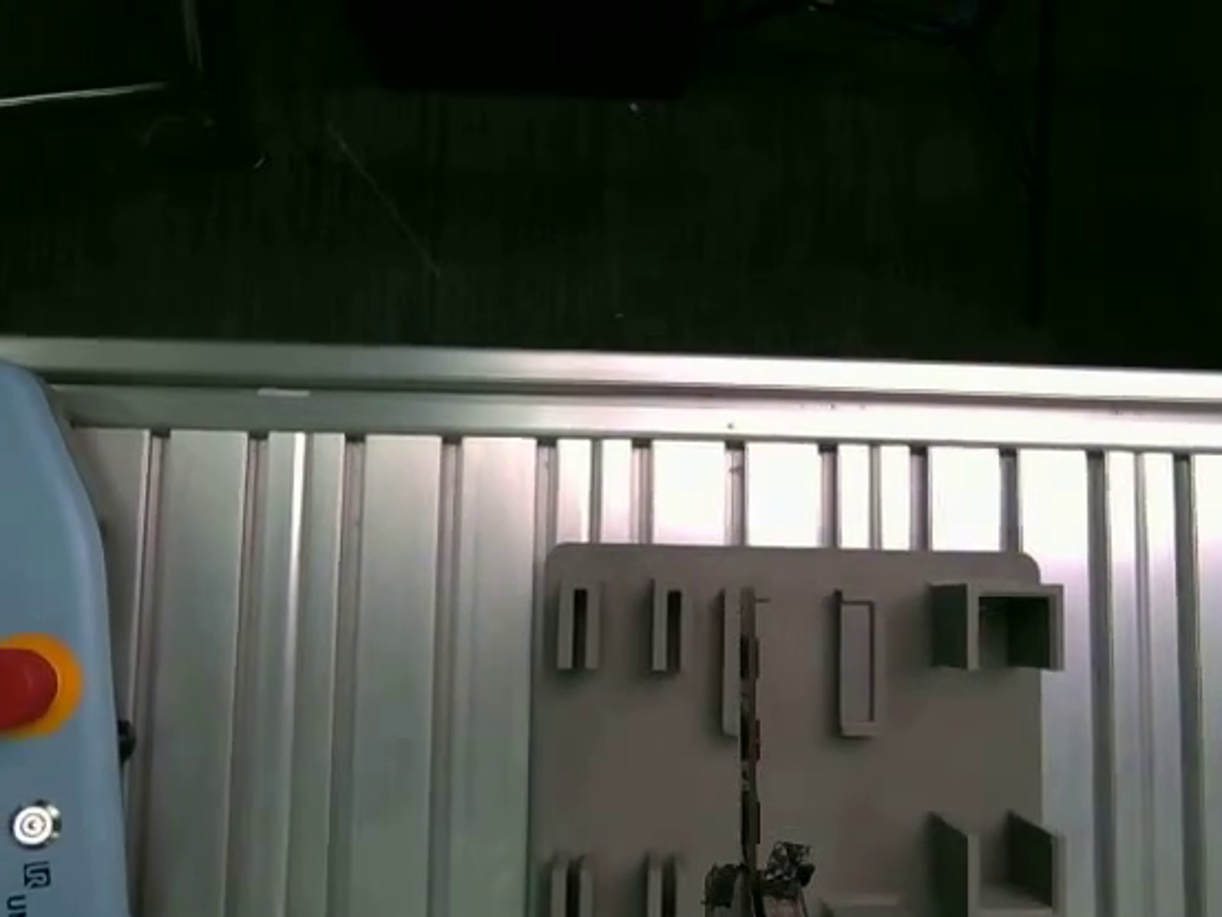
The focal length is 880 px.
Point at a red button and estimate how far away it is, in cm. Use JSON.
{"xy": [23, 679], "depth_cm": 29.3}
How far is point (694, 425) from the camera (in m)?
0.367
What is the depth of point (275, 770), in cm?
34.7
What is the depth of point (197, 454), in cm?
35.3
